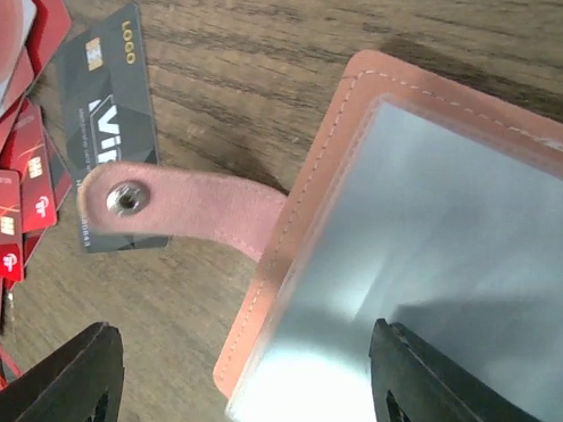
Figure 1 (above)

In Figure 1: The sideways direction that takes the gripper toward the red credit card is left.
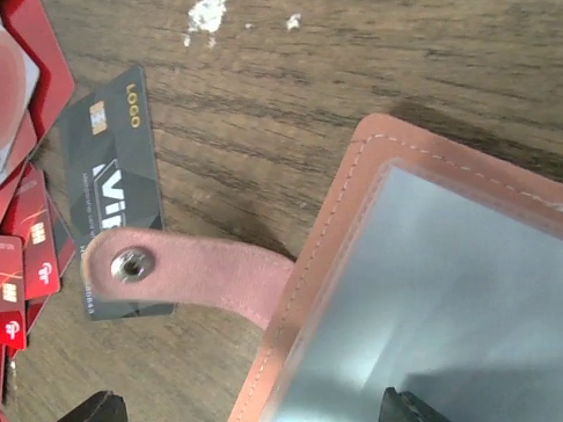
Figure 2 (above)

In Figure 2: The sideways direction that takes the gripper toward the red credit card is left.
